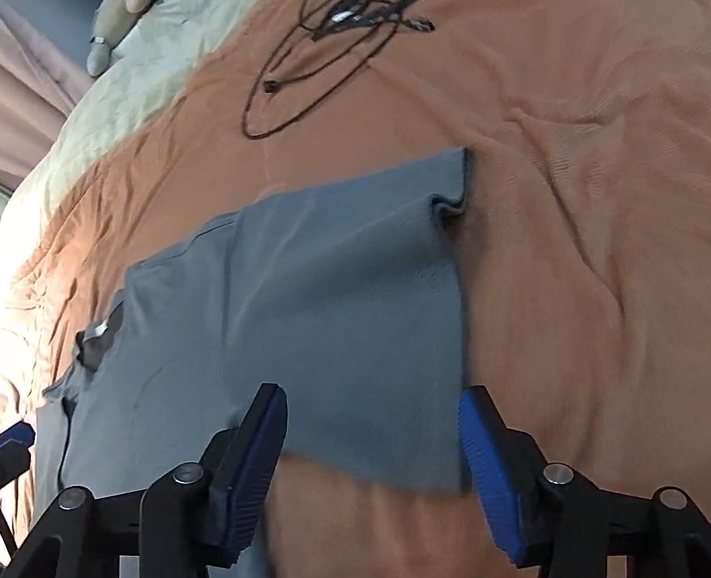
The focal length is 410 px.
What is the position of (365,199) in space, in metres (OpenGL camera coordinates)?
(0.006, 0.052, -0.242)

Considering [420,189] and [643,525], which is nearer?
[643,525]

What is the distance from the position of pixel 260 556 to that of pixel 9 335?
38.99 inches

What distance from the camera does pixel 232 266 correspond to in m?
0.29

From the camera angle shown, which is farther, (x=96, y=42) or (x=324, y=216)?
(x=96, y=42)

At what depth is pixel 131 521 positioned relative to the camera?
6.5cm

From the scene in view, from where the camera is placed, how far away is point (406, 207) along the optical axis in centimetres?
21.2

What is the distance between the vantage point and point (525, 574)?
11.4 centimetres

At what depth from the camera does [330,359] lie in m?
0.21

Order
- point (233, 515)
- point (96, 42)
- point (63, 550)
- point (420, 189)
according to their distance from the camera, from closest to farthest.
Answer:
point (63, 550), point (233, 515), point (420, 189), point (96, 42)

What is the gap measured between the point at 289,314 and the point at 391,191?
3.55 inches

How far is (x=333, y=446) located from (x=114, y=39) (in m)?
1.42

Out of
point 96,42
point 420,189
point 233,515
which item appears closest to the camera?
point 233,515

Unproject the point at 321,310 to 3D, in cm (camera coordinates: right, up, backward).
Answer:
(-1.8, -1.2, -22.4)

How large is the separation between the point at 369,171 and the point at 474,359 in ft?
0.52

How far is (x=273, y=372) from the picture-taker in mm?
230

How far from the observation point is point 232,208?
370mm

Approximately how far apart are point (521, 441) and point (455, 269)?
11.2 cm

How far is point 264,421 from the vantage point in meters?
0.10

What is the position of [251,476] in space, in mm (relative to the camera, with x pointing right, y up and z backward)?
(-23, -41, -83)

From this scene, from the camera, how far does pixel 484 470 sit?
86 mm

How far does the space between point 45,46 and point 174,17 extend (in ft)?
1.39

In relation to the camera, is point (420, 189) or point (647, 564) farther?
point (420, 189)
